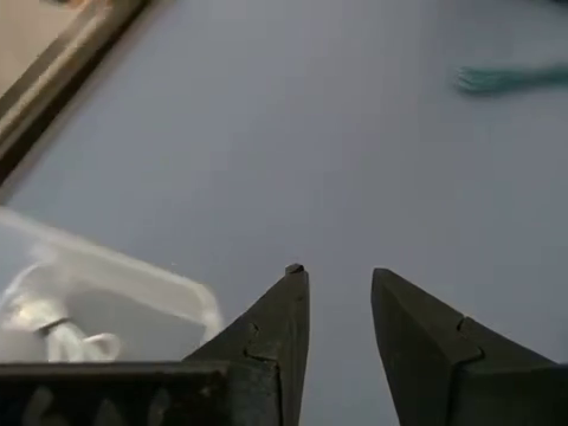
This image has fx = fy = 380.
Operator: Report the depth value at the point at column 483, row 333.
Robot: Around 0.066 m.
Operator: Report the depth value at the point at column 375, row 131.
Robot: Around 0.378 m.
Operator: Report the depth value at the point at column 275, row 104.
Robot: Around 0.403 m.
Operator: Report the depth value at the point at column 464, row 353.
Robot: Around 0.059 m.
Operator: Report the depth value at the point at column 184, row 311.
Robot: Around 0.314 m.
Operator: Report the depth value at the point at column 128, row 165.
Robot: Around 0.381 m.
